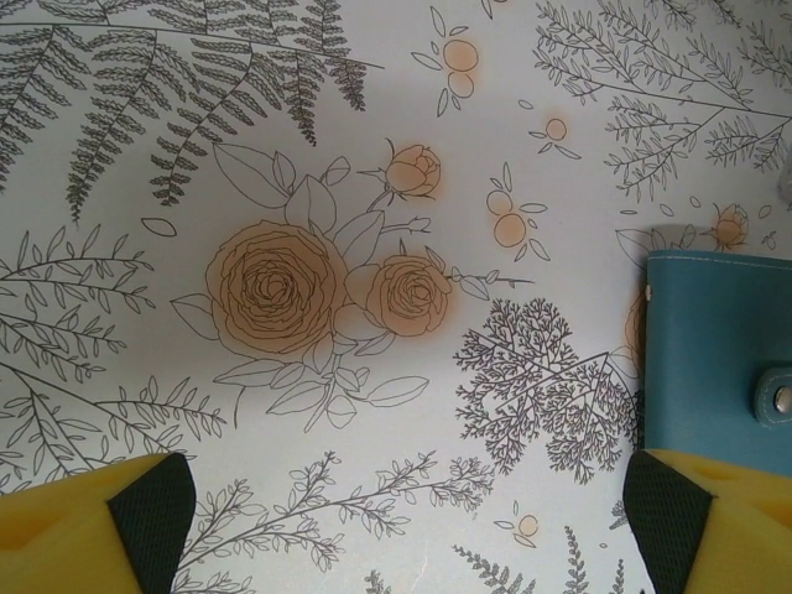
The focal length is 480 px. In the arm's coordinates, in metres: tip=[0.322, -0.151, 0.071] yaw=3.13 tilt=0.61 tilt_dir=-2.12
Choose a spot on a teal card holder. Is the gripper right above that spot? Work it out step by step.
Teal card holder: pixel (719, 308)
Spot straight below the gripper: (346, 422)
Error right in the image ≈ 0.133 m
Error up in the image ≈ 0.034 m
Image right, in the arm's axes = (cos(yaw), sin(yaw)) = (cos(3.13), sin(3.13)) = (-1.000, 0.012)
Image up, in the arm's axes = (-sin(yaw), cos(yaw)) = (-0.012, -1.000)
Move = error right · image right + error up · image up = 0.133 · (-1.000, 0.012) + 0.034 · (-0.012, -1.000) = (-0.133, -0.032) m
New position = tip + move = (0.322, -0.151) + (-0.133, -0.032) = (0.189, -0.183) m
Length of the move = √((-0.133)² + (-0.032)²) = 0.137 m
Lined up (within 0.02 m)? 0.137 ≥ 0.02, so no
